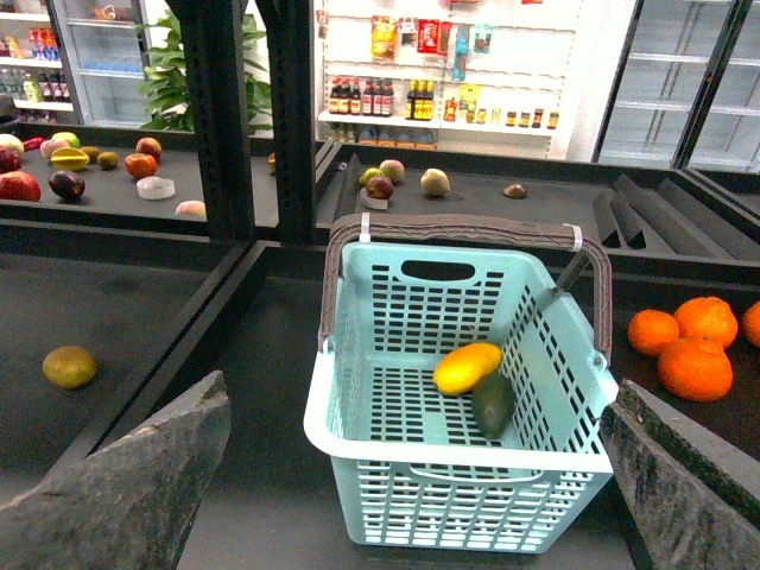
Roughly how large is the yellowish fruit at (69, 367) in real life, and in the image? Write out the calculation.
True size ≈ 6.2 cm
Edges: (58, 348), (80, 385)
Size in pixels = √((80 − 58)² + (385 − 348)²) = 43 px
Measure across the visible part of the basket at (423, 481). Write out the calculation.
True size ≈ 33.2 cm
Edges: (452, 547), (471, 217)
Size in pixels = √((471 − 452)² + (547 − 217)²) = 331 px
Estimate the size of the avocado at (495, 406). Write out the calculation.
True size ≈ 7.3 cm
Edges: (484, 378), (504, 430)
Size in pixels = √((504 − 484)² + (430 − 378)²) = 56 px
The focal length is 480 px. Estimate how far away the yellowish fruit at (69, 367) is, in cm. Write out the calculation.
Depth = focal length × true size / size in pixels = 480 × 6.2 / 43 = 69.2 cm
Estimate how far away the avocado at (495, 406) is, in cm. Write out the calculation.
Depth = focal length × true size / size in pixels = 480 × 7.3 / 56 = 62.6 cm
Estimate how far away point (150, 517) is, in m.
0.073
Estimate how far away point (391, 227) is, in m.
0.465
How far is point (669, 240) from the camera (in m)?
1.255
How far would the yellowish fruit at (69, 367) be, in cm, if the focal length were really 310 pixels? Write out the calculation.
Depth = focal length × true size / size in pixels = 310 × 6.2 / 43 = 44.7 cm
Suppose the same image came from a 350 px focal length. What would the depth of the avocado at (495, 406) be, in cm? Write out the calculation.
Depth = focal length × true size / size in pixels = 350 × 7.3 / 56 = 45.6 cm
